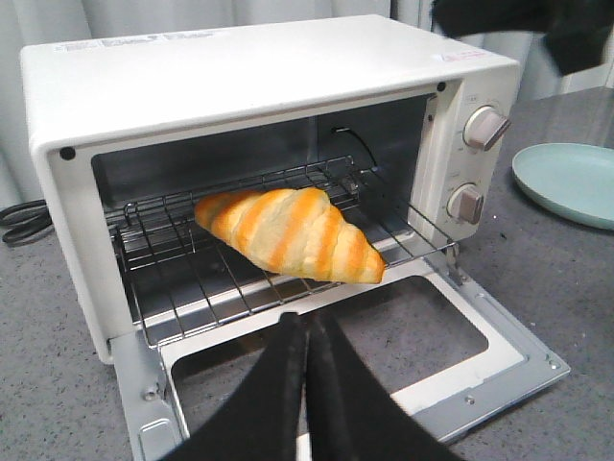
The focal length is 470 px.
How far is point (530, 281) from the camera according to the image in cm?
45.7

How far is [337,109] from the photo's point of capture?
0.327 m

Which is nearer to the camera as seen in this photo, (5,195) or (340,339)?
(340,339)

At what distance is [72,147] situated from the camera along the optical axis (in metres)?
0.259

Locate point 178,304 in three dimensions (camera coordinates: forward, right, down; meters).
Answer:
(0.373, -0.101, 0.073)

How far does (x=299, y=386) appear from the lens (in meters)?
0.082

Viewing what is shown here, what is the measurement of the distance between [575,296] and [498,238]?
0.097 m

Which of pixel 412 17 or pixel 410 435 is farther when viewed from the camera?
pixel 412 17

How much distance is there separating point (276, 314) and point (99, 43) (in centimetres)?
27.3

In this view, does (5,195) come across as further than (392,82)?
Yes

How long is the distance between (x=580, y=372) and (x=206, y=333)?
29.0 centimetres

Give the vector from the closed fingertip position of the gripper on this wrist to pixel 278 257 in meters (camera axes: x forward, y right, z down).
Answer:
(0.214, -0.020, -0.001)

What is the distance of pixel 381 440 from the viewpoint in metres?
0.064

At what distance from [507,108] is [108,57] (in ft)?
1.056

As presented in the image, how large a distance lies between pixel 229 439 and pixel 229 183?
45.1 cm

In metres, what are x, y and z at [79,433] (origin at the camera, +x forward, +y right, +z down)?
(0.330, -0.158, 0.153)

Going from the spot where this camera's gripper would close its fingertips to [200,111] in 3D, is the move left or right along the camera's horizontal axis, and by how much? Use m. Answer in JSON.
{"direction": "left", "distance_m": 0.062}

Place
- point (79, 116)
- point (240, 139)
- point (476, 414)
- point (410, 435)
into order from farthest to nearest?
point (240, 139) > point (476, 414) > point (79, 116) > point (410, 435)

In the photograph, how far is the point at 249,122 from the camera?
297mm

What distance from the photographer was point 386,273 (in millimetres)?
411

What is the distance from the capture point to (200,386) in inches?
14.14

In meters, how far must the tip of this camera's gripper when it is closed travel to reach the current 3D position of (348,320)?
0.305

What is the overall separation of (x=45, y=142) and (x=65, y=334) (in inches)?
8.60

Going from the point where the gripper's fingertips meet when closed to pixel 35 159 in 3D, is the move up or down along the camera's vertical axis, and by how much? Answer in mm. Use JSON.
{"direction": "up", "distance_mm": 60}

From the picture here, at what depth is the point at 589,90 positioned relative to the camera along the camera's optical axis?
0.894 metres

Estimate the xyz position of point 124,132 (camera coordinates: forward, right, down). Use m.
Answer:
(0.263, -0.101, -0.044)

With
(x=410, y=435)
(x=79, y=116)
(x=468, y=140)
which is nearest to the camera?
(x=410, y=435)
